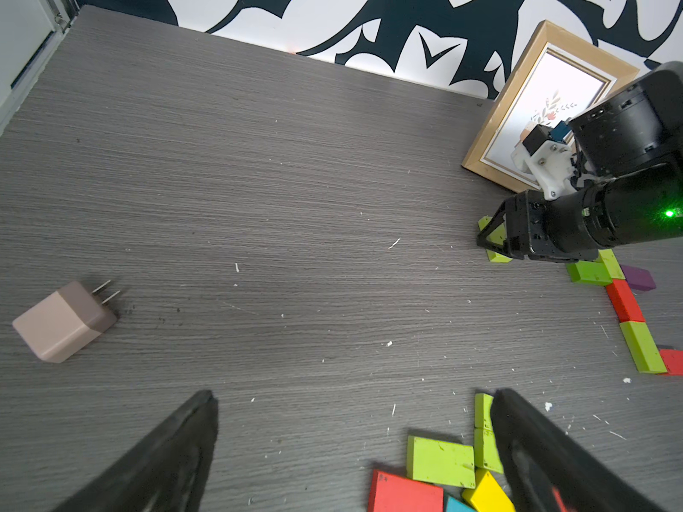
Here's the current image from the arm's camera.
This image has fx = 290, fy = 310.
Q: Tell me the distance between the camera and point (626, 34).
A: 48.6 centimetres.
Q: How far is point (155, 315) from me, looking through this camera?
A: 26.4 centimetres.
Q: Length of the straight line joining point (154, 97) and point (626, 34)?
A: 78.6 centimetres.
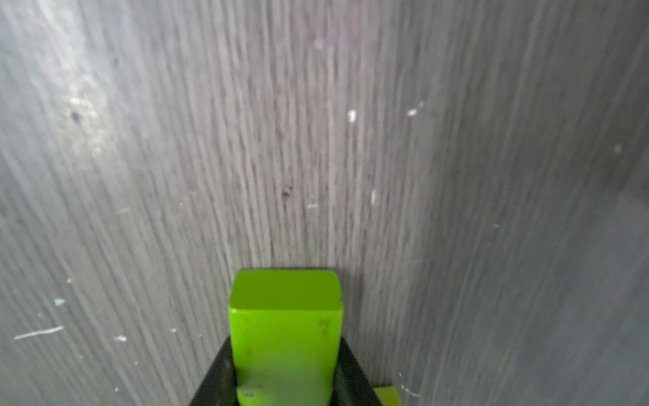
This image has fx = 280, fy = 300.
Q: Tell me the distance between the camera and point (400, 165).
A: 7.1 centimetres.
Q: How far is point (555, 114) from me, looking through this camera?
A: 7.2 centimetres.
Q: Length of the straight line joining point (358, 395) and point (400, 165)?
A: 5.3 centimetres.
